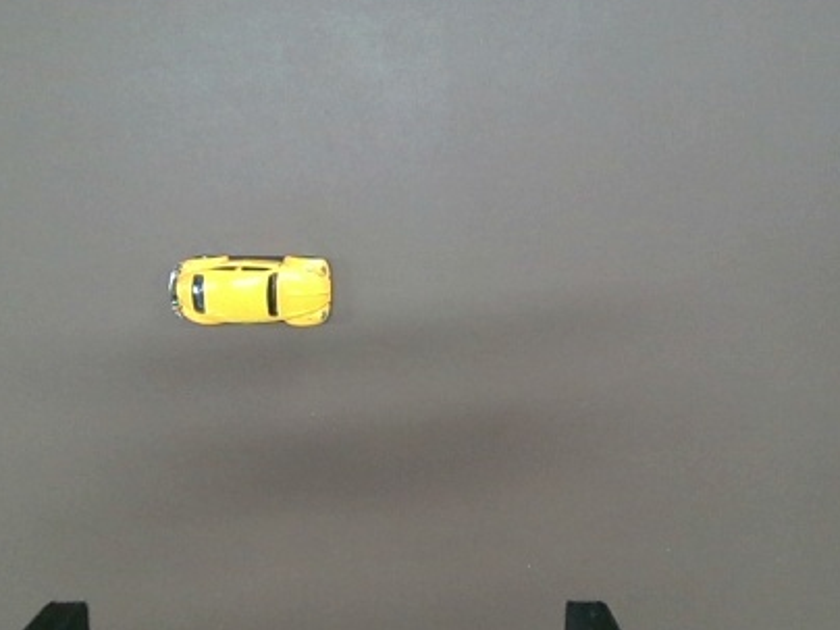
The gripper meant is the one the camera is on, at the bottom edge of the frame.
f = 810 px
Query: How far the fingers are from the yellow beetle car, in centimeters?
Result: Approx. 39.3 centimetres.
